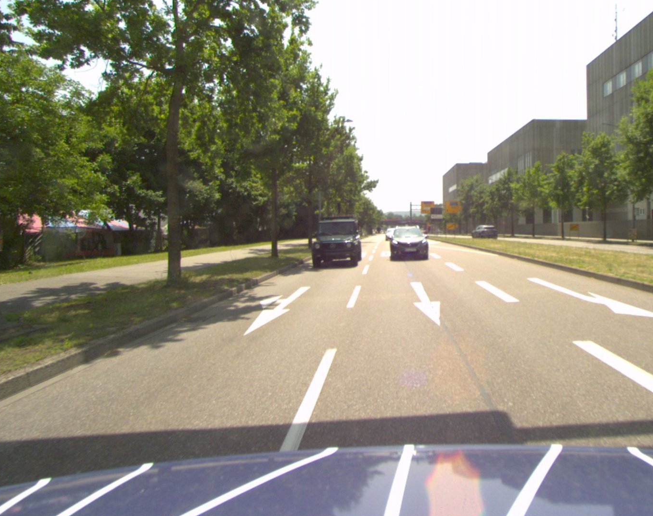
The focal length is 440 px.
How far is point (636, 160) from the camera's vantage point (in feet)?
85.9

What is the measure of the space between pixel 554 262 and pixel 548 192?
40.8 meters

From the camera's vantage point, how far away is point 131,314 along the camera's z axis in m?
9.07

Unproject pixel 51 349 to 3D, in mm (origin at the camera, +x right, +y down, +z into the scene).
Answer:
(-3592, 1194, 6867)

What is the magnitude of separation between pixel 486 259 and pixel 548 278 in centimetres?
701

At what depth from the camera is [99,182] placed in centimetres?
2279

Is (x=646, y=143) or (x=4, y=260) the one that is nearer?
(x=4, y=260)

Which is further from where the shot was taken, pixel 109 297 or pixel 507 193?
pixel 507 193

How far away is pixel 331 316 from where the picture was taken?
850 centimetres

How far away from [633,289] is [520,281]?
10.3 ft

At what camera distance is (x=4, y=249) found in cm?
2263

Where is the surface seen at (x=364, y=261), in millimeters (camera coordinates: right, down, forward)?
(1943, 163, 20245)

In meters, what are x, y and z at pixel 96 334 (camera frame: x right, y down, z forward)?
(-3.43, 1.15, 7.72)

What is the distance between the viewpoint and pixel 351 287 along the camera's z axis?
12.1 m

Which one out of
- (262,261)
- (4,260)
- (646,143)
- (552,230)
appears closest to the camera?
(262,261)

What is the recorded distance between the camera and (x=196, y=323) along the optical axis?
29.1 ft

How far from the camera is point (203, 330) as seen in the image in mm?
8216

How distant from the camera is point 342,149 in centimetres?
3088

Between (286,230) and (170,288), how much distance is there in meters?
62.5

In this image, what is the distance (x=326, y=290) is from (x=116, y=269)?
930 cm

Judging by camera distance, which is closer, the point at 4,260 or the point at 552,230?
the point at 4,260

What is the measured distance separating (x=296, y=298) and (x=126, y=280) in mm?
6317

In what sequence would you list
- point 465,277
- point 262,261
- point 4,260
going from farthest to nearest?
point 4,260, point 262,261, point 465,277
